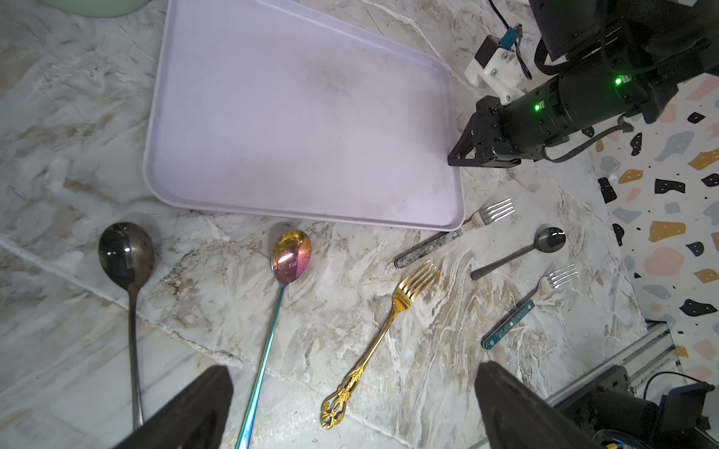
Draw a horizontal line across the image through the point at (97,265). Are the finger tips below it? Yes
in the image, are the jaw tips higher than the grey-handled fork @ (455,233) No
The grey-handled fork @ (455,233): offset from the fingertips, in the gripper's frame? 144 millimeters right; 78 millimeters down; 260 millimeters forward
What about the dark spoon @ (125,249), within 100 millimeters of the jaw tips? No
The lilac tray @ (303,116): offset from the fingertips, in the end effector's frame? 64 millimeters left; 66 millimeters up; 270 millimeters forward
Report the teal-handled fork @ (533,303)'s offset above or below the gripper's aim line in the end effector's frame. 178 millimeters down
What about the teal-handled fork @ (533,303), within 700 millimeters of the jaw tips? Yes
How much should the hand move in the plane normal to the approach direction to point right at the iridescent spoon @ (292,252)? 63 millimeters left; 43 millimeters down
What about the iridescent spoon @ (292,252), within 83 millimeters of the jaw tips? No
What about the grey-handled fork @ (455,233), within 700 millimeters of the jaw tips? Yes
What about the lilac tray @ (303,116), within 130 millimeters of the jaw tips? No
